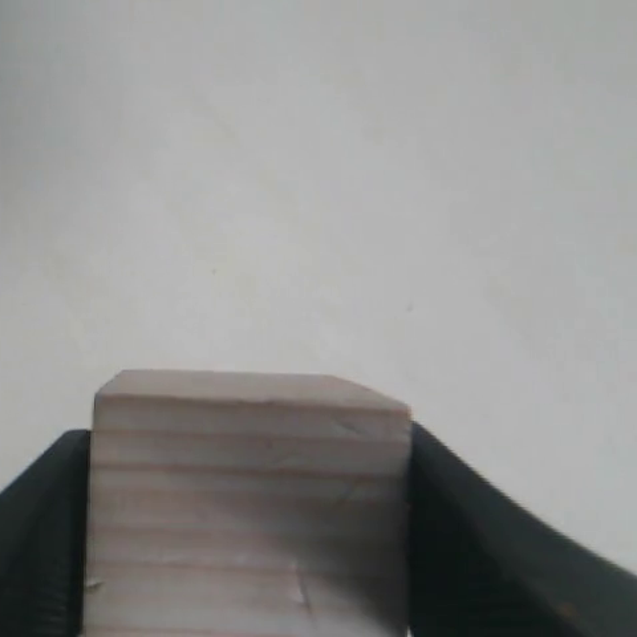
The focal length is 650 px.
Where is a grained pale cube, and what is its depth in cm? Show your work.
Location: (248, 491)
Opposite edges: (91, 503), (406, 508)
Size in the image = √((406 − 91)² + (508 − 503)²) = 315 px
Real size ≈ 4.7 cm
Distance = focal length × real size ÷ size in the image = 650 × 4.7 ÷ 315 = 9.7 cm
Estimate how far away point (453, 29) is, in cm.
25.9
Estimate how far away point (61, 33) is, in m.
0.23
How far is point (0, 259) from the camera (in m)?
0.22
